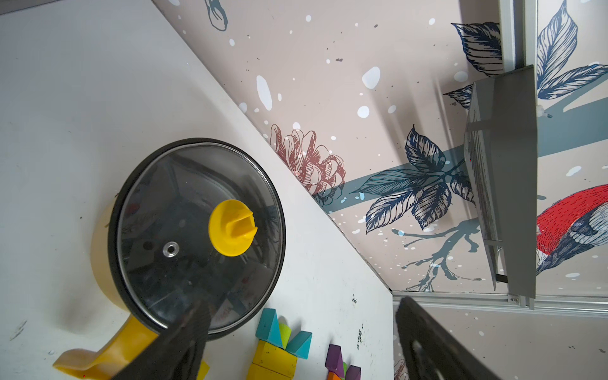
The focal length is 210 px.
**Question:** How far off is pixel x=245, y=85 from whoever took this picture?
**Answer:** Roughly 42.4 cm from the viewpoint.

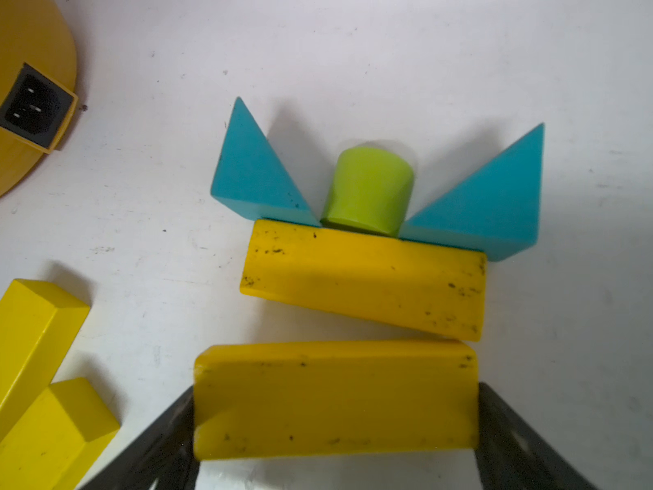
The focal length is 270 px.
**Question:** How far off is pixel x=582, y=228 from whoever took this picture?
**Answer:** Roughly 10.5 cm from the viewpoint.

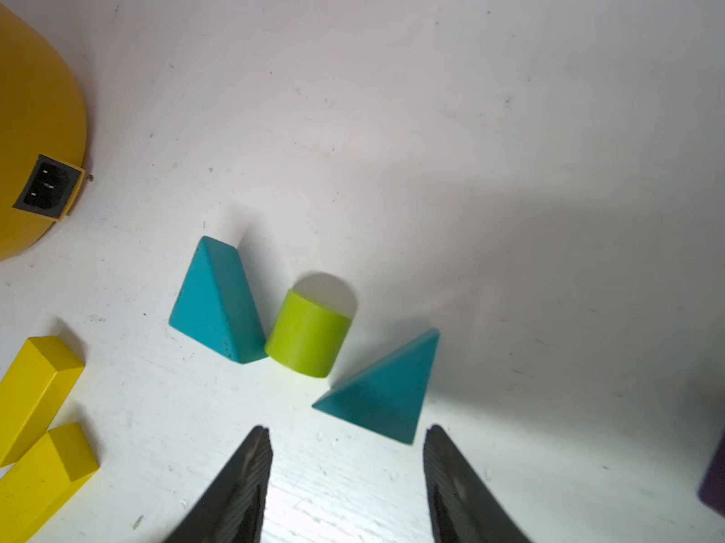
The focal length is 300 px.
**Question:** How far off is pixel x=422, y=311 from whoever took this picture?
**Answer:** Roughly 14.6 cm from the viewpoint.

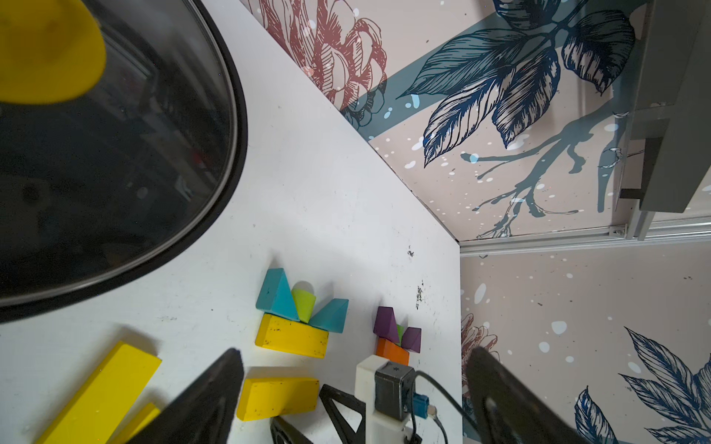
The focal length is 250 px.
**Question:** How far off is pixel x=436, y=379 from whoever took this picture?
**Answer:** Roughly 56.8 cm from the viewpoint.

